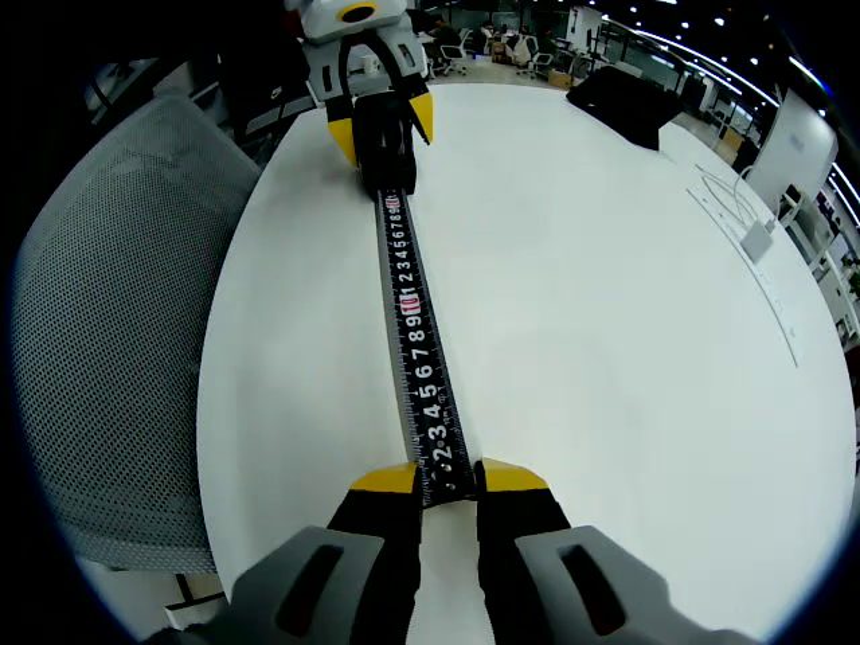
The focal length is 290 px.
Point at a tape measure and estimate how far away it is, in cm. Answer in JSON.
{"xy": [422, 383], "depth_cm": 13.8}
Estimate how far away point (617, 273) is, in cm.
17.9
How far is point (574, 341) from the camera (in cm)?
15.4
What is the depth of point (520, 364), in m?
0.15
